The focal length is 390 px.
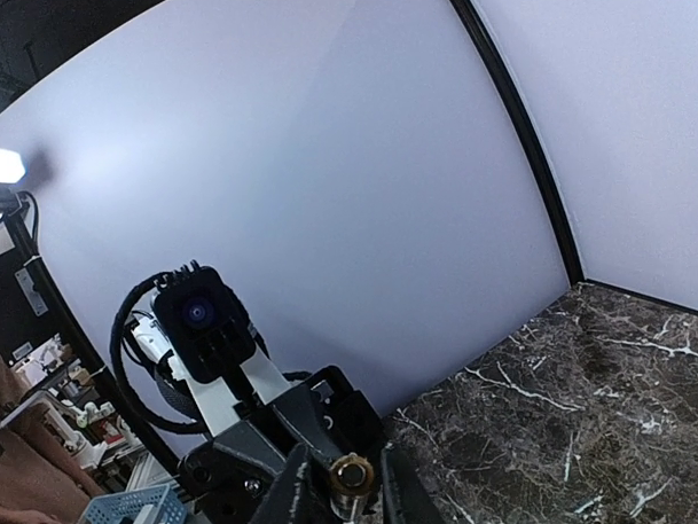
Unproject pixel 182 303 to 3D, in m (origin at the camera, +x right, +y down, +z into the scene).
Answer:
(-0.077, 0.019, 0.170)

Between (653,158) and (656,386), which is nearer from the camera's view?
(656,386)

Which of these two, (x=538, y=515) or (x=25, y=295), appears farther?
(x=25, y=295)

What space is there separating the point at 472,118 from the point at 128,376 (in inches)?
34.69

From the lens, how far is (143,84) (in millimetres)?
598

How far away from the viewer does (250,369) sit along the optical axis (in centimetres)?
19.0

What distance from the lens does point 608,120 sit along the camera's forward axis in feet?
1.84

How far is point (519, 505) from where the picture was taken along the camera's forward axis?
1.368 feet

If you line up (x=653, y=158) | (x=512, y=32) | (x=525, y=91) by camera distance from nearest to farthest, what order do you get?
(x=653, y=158) < (x=512, y=32) < (x=525, y=91)

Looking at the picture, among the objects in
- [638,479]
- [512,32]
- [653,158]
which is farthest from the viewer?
[512,32]

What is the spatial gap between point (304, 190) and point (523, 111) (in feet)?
1.66

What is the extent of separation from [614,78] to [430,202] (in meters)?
0.43

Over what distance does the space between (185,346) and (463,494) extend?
1.615ft

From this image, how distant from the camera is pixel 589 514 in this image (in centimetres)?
34.6

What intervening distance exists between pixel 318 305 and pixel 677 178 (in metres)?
0.68

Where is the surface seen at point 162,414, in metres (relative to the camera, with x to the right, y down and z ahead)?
(-0.382, 0.313, 0.702)

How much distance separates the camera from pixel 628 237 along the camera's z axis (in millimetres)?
644

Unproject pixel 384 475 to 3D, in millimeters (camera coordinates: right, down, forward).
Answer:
(8, 48, 79)

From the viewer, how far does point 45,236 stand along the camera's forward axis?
59.4 cm

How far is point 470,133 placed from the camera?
766 mm

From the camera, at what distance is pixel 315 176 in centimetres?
70.2

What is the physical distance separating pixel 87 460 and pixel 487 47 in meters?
1.63
